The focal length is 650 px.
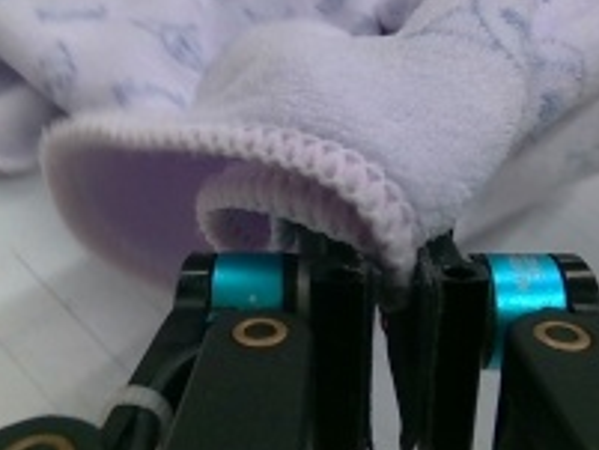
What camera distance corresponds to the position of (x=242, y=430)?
5.5 centimetres

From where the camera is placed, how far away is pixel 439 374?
0.077m

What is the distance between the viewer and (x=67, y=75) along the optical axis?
0.658 feet

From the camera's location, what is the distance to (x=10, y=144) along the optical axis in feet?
0.698

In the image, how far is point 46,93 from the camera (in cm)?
20.7

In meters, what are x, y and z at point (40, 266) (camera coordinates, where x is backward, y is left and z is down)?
(-0.192, 0.076, 0.012)

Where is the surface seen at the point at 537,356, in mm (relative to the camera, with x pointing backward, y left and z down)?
(-64, -24, 13)

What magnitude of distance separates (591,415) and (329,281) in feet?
0.106

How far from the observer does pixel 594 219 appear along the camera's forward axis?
27.8 cm

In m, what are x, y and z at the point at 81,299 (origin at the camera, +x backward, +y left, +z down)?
(-0.187, 0.062, 0.021)

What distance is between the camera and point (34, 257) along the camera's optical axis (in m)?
0.193

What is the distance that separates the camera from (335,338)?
3.09 inches

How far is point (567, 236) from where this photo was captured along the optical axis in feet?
0.866
